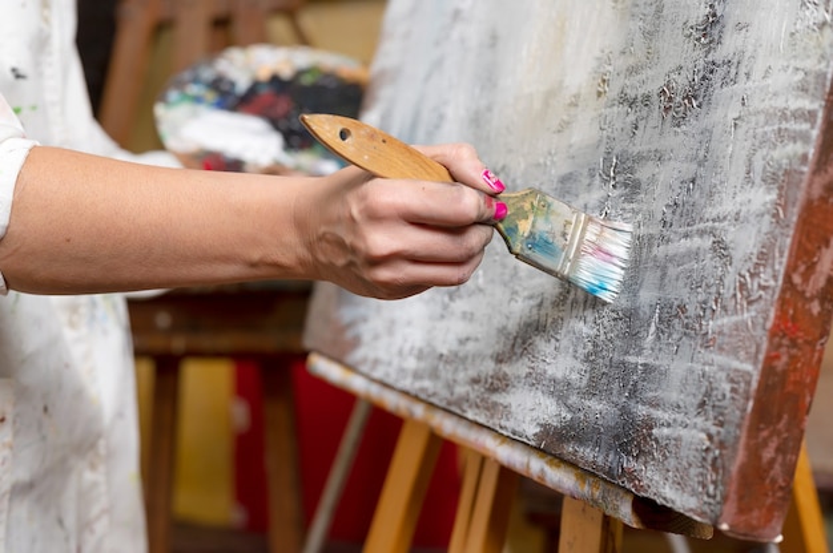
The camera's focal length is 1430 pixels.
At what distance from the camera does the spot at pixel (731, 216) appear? 0.723 m
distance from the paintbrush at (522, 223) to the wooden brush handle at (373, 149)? 0.094 m
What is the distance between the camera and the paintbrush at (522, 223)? 0.778 m
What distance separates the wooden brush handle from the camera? 0.749 m
